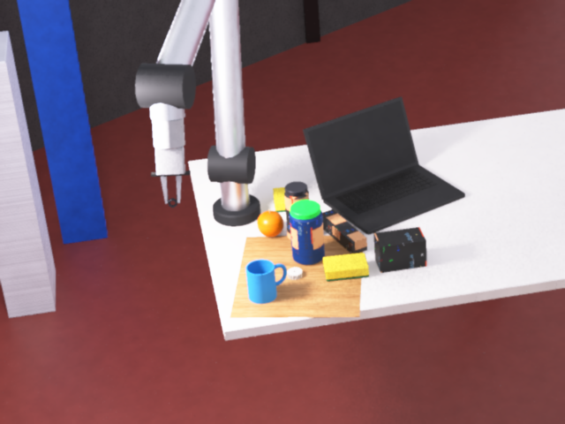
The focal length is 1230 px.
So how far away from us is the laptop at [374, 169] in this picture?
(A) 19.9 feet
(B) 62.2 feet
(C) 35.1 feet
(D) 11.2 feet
(D) 11.2 feet
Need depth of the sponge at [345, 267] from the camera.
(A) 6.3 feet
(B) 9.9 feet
(B) 9.9 feet
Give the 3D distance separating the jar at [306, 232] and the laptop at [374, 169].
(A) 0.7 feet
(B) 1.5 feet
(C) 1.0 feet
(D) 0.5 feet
(B) 1.5 feet
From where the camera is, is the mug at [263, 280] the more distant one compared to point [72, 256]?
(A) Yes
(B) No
(B) No
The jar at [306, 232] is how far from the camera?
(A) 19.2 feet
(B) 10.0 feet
(B) 10.0 feet
